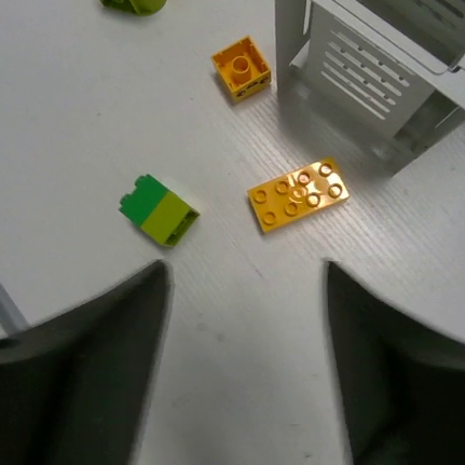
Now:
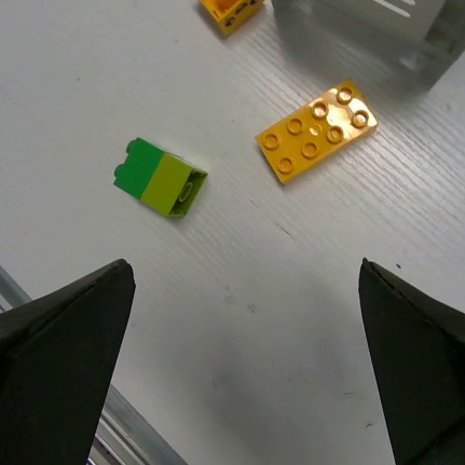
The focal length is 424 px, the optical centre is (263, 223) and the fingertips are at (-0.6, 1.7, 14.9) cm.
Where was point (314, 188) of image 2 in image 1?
[288, 241]
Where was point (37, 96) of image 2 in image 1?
[57, 122]
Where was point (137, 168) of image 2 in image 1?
[142, 200]
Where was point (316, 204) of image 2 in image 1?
[288, 254]
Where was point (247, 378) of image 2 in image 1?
[205, 401]
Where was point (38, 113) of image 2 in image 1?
[55, 137]
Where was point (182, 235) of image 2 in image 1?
[168, 264]
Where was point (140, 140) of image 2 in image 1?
[149, 177]
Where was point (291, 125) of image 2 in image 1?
[279, 186]
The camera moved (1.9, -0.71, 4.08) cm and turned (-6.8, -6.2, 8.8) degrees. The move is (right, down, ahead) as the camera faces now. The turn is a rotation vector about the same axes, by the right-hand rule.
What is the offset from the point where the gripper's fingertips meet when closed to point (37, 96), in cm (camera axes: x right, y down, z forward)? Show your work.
In image 1: (57, 122)
Lens distortion: small
Corrected for the turn = (57, 122) rotated by (6.8, 6.2, -8.8) degrees = (89, 103)
Disparity in x = 89 - 37 = 52 px
Pixels from centre = 89 - 263 = -174 px
Depth = (focal length * move right - pixels from centre * move ahead) / disparity = (424 * 1.9 - (-174) * 4.08) / 52 = (805.6 - (-709.92)) / 52 = 1515.52 / 52 = 29.1 cm
Right of the camera ~ -15.7 cm
Down from the camera ~ -8.8 cm
Offset = (right, down, depth) - fingertips = (-15.7, -8.8, 29.1) - (-0.6, 1.7, 14.9) = (-15.1, -10.5, 14.2) cm
Would the fingertips close on that exact spot? no
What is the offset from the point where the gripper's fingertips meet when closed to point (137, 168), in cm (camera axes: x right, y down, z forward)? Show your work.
In image 1: (142, 200)
Lens distortion: small
Corrected for the turn = (142, 200) rotated by (6.8, 6.2, -8.8) degrees = (183, 166)
Disparity in x = 183 - 137 = 46 px
Pixels from centre = 183 - 263 = -80 px
Depth = (focal length * move right - pixels from centre * move ahead) / disparity = (424 * 1.9 - (-80) * 4.08) / 46 = (805.6 - (-326.4)) / 46 = 1132 / 46 = 24.6 cm
Right of the camera = (x - centre x) * depth / focal length = (137 - 263) * 24.6 / 424 = -7.3 cm
Down from the camera = (y - centre y) * depth / focal length = (168 - 223) * 24.6 / 424 = -3.2 cm
Offset = (right, down, depth) - fingertips = (-7.3, -3.2, 24.6) - (-0.6, 1.7, 14.9) = (-6.7, -4.9, 9.7) cm
Would the fingertips close on that exact spot? no
